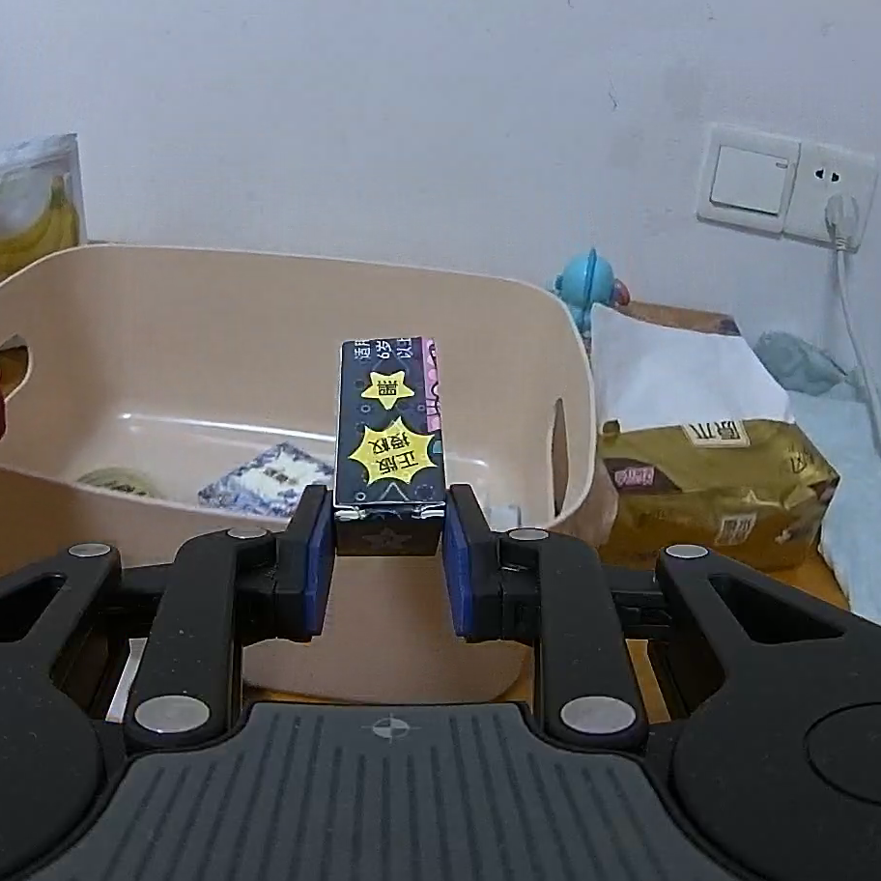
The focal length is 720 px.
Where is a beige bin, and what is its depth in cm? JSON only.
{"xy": [173, 366], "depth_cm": 43.1}
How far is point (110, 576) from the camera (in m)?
0.084
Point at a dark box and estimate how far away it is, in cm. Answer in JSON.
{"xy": [387, 501], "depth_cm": 12.5}
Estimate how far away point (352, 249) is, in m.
0.685
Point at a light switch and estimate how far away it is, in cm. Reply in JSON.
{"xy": [747, 179], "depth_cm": 57.5}
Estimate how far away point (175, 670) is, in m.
0.064
